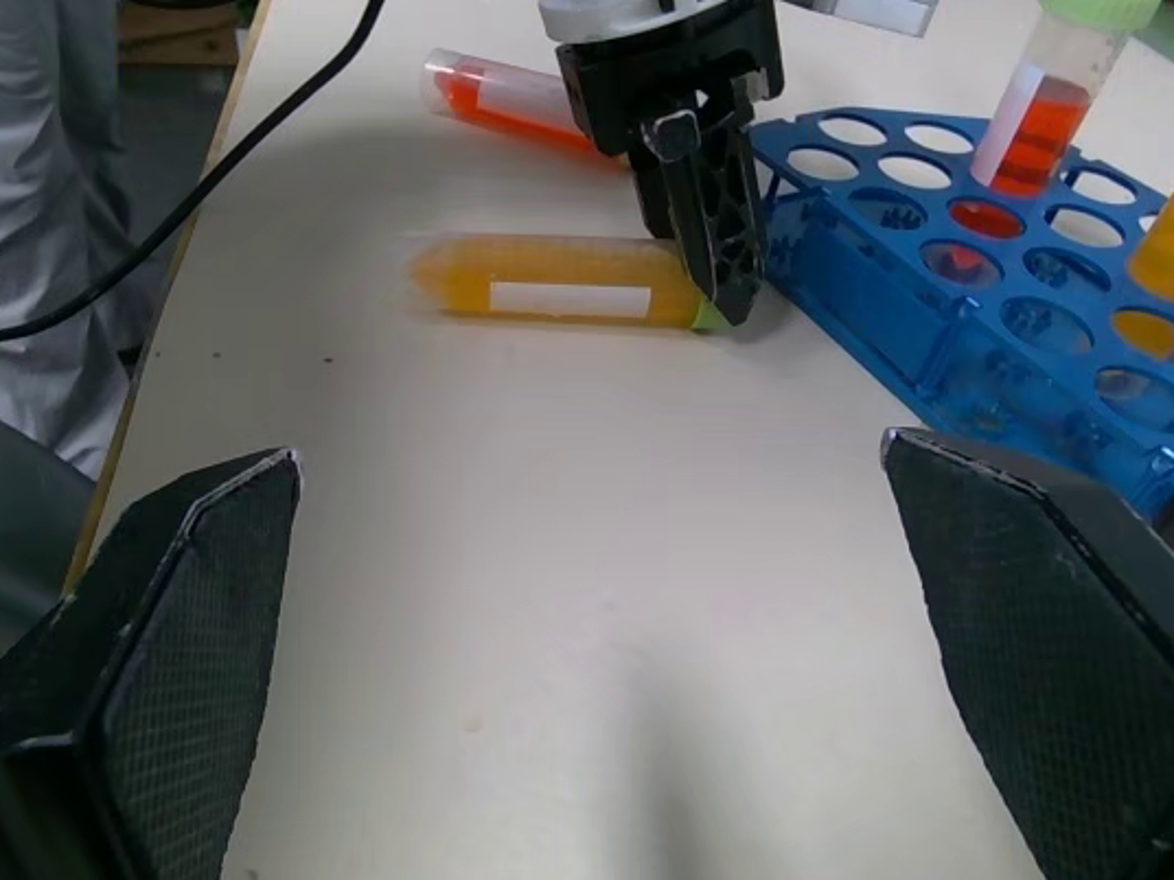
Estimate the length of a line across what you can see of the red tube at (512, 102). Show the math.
True size ≈ 2.9 cm
Edge pixels: (504, 132), (522, 69)
Size in the image = √((522 - 504)² + (132 - 69)²) = 66 px
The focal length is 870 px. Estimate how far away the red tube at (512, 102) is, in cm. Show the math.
Distance = focal length · true size / size in the image = 870 · 2.9 / 66 = 38.2 cm
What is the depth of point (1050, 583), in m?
0.07
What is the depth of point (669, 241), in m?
0.31
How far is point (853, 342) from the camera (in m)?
0.31
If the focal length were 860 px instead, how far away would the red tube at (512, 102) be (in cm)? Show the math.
Distance = focal length · true size / size in the image = 860 · 2.9 / 66 = 37.8 cm
